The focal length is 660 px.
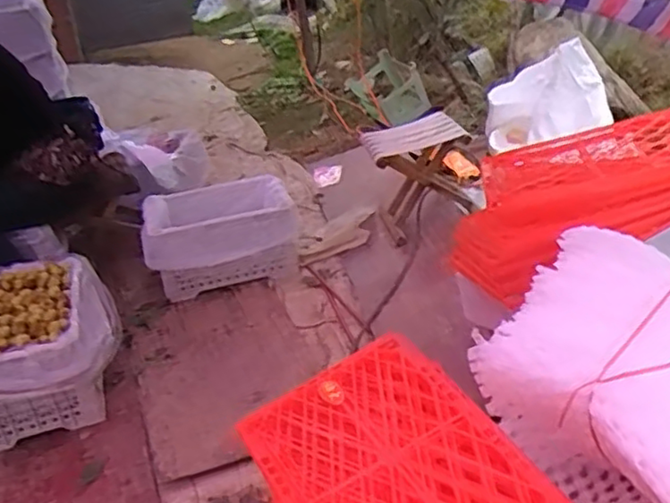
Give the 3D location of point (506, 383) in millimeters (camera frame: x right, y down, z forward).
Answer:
(240, 185, 919)

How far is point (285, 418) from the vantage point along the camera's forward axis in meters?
0.970

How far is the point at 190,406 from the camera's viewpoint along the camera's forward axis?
1.610 metres

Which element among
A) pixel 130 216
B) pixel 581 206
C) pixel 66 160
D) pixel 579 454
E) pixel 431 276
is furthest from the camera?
pixel 130 216

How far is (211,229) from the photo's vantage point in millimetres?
2018

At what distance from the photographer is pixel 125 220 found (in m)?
2.274

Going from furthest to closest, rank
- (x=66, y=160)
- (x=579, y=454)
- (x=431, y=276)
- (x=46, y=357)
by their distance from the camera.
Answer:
(x=66, y=160) > (x=431, y=276) > (x=46, y=357) > (x=579, y=454)

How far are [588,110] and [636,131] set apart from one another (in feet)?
2.584

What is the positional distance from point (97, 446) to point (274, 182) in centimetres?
103.6

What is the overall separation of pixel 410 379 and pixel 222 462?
1.897ft

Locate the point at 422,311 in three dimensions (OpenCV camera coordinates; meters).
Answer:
(0.228, 0.157, 1.707)

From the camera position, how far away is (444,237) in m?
2.120

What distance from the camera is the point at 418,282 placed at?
6.030 ft

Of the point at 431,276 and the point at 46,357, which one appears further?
the point at 431,276

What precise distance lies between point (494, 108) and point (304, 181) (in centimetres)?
91.9

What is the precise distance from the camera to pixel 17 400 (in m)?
1.486

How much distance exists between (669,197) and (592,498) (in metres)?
0.507

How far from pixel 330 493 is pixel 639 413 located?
1.271 ft

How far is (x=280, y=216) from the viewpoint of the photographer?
6.642ft

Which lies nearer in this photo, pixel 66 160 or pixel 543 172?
pixel 543 172

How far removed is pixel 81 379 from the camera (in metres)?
1.510

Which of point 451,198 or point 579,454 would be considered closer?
point 579,454

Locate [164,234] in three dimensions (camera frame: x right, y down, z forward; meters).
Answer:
(-0.516, -0.050, 2.002)
